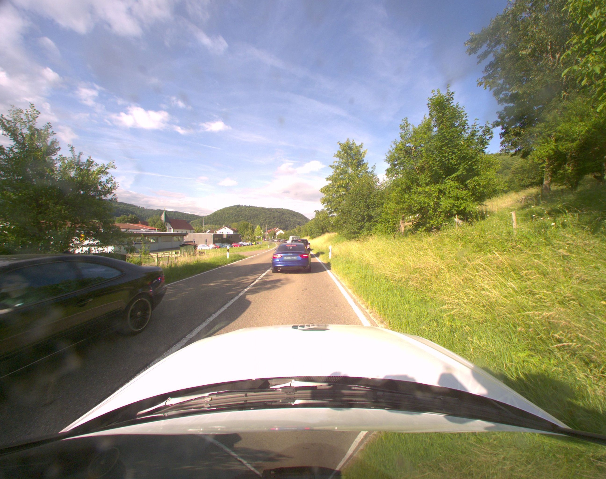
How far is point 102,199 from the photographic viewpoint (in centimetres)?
716

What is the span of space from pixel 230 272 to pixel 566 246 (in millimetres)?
10935

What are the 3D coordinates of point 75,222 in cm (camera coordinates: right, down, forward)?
(-724, -48, 710)

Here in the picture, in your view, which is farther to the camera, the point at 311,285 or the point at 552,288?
the point at 311,285

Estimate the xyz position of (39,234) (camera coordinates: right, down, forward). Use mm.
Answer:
(-7631, -100, 6462)

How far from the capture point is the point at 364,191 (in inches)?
898

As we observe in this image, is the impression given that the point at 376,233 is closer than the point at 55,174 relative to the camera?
No

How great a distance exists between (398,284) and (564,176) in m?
16.0

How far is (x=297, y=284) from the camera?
7.67 meters

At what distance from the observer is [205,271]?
11.3 meters

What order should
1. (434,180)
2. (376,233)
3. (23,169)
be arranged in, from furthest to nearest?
(376,233) > (434,180) > (23,169)

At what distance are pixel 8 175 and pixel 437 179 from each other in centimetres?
1617

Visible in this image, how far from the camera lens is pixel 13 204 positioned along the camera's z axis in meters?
6.57

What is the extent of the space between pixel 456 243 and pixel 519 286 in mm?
5002

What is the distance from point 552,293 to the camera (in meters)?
3.56

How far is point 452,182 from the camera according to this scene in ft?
38.4

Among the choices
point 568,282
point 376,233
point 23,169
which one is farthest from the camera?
point 376,233

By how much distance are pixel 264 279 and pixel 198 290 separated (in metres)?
2.50

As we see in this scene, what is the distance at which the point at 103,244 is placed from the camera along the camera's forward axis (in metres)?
8.75

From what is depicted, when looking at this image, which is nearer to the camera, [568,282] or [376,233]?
[568,282]

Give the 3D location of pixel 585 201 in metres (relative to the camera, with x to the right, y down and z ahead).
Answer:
(10.79, -1.41, 8.80)

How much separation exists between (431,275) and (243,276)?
23.0 feet

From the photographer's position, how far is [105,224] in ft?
25.8
